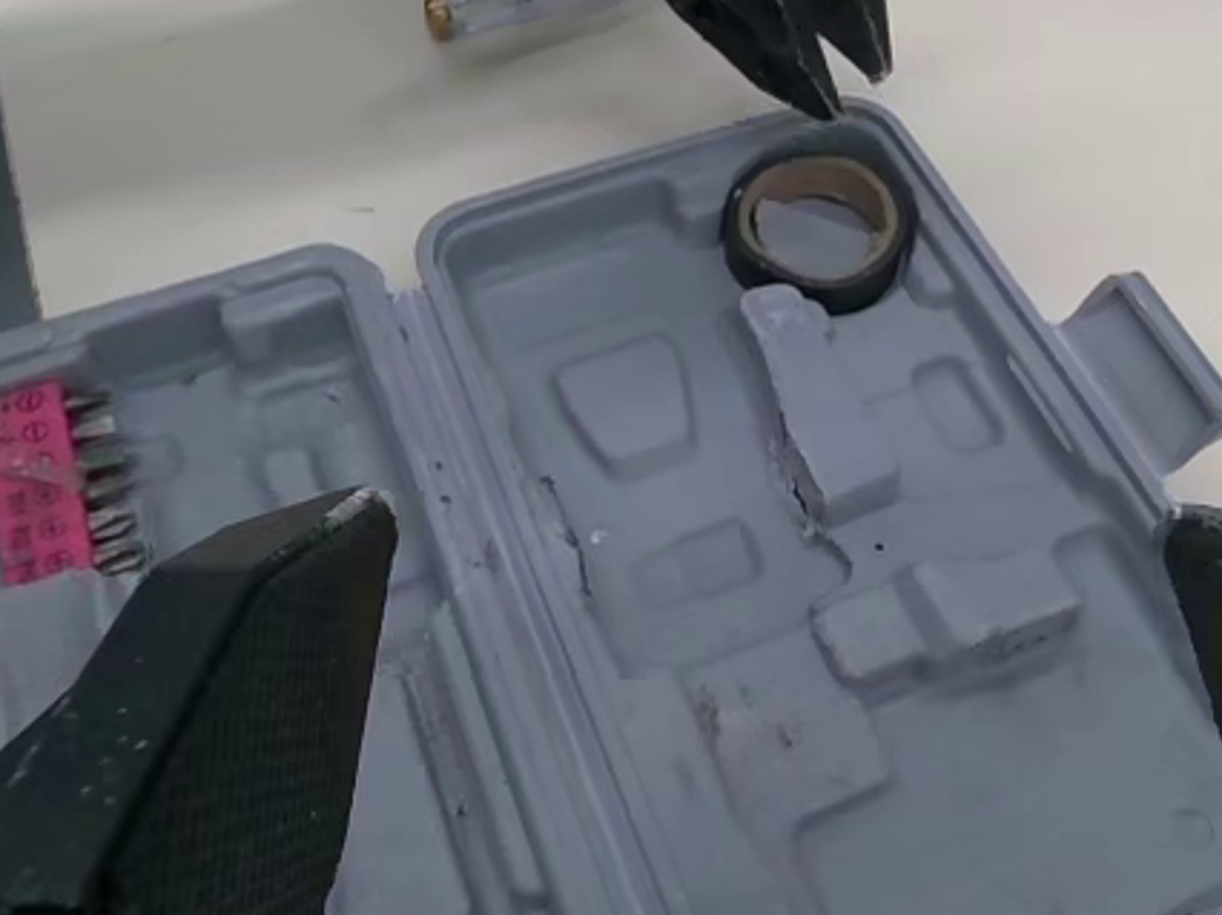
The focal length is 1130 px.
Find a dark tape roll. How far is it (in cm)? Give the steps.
Pixel: (844, 164)
Opposite edges: (734, 188), (912, 241)
Span in pixels = sqrt((912 - 734)^2 + (241 - 188)^2) = 186 px
Physical span ≈ 4.3 cm
Depth = focal length * physical span / span in pixels = 1130 * 4.3 / 186 = 26.1 cm
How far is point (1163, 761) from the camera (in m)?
0.205
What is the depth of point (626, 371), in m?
0.244
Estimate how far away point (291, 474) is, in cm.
22.8
